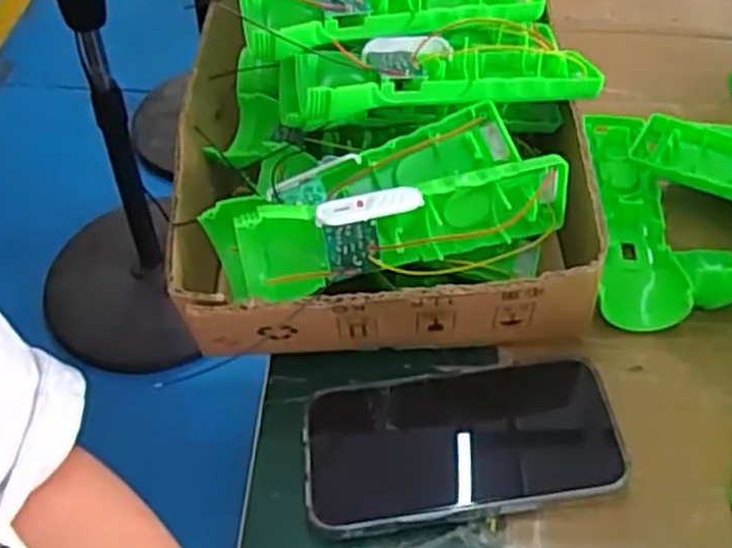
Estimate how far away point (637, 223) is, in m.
0.47
